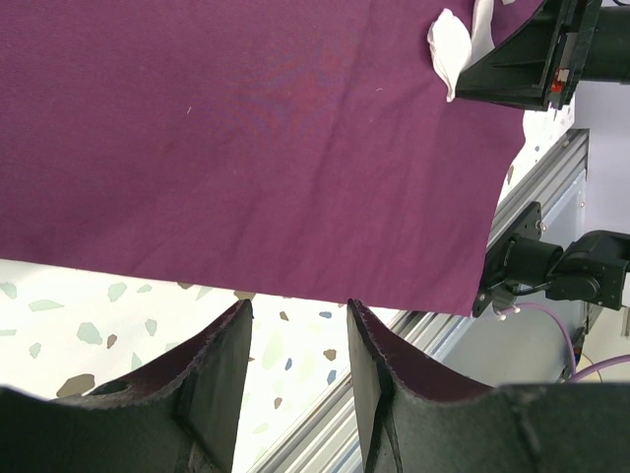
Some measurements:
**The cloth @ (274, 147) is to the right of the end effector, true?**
no

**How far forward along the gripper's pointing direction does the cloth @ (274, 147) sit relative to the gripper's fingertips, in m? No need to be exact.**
0.14m

